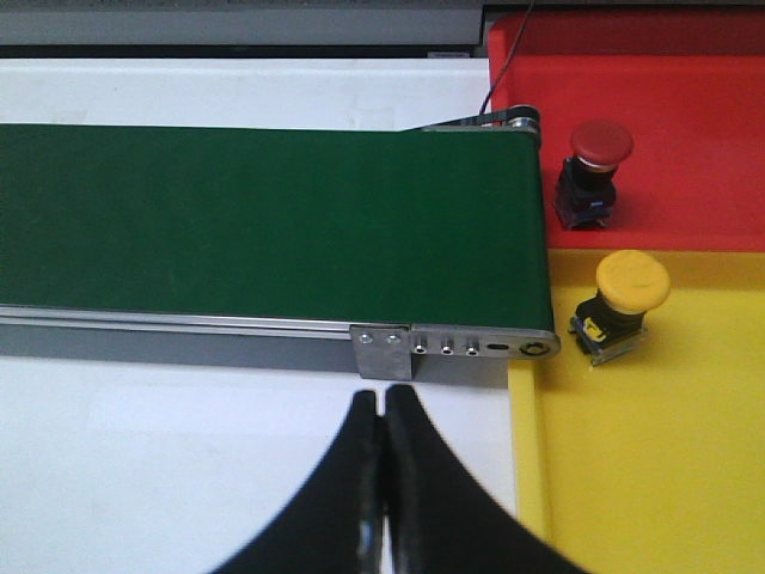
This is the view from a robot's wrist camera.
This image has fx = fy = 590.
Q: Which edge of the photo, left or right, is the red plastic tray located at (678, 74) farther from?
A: left
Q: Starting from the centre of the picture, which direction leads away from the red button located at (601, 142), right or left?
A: left
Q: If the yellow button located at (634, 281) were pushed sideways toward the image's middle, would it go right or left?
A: left
